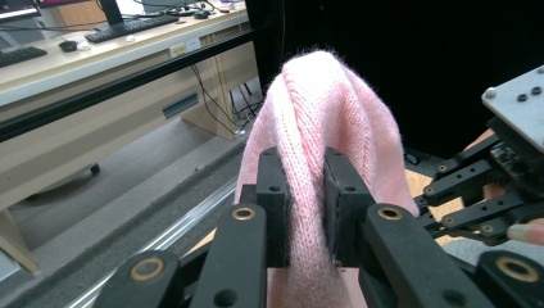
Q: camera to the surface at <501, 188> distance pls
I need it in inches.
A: 7.9 in
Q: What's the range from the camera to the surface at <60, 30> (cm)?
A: 148.7 cm
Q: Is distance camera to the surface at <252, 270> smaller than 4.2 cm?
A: no
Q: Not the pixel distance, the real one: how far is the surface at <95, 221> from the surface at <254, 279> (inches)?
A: 62.8 in
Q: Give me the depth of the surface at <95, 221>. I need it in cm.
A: 135.5 cm
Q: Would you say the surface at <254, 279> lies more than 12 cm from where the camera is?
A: no
